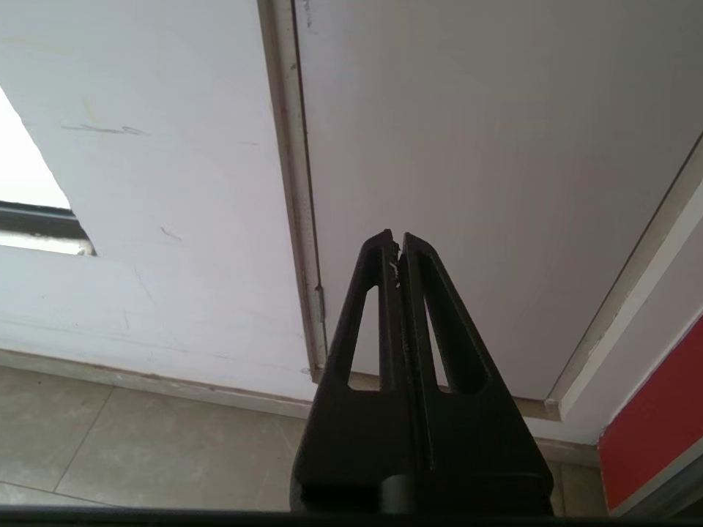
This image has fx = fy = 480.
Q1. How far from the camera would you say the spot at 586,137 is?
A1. 23.5 inches

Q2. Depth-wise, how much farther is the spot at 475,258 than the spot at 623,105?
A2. 8.6 inches

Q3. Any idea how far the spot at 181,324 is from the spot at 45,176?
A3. 14.9 inches

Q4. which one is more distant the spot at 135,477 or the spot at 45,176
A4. The spot at 135,477

